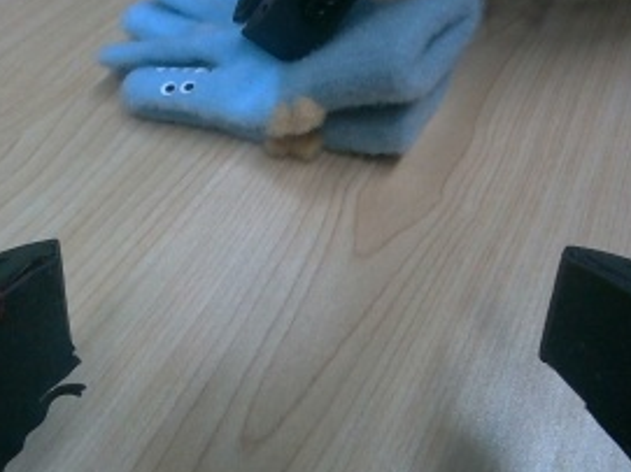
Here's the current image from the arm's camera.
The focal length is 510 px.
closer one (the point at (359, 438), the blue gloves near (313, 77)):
the point at (359, 438)
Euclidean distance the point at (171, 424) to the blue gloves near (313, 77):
0.106 m
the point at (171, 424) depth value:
0.111 m
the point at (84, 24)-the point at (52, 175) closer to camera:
the point at (52, 175)
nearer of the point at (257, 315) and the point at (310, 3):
the point at (257, 315)
